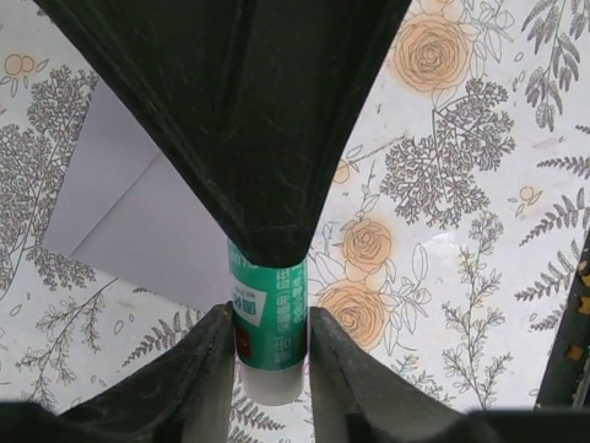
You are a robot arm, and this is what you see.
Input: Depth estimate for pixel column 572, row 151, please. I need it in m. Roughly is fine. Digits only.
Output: 0.29
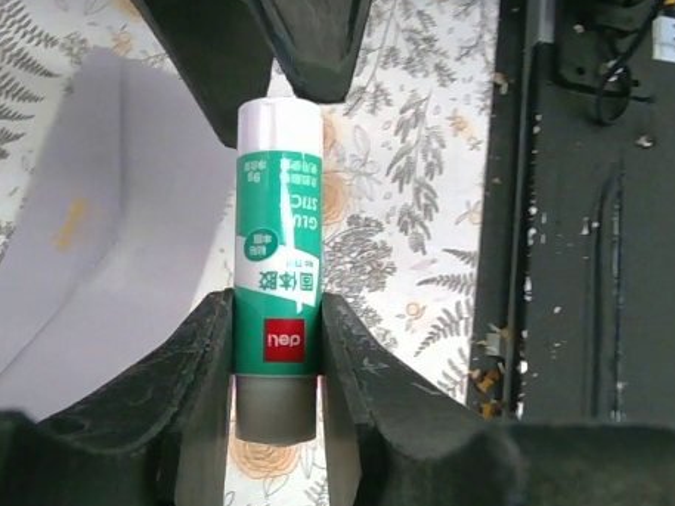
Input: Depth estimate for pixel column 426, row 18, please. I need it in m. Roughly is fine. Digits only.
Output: 0.43
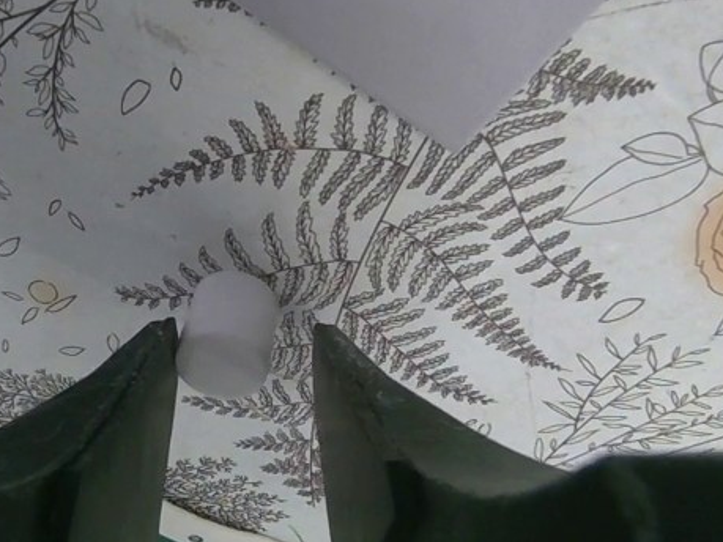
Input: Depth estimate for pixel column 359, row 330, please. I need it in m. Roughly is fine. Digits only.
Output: 0.16
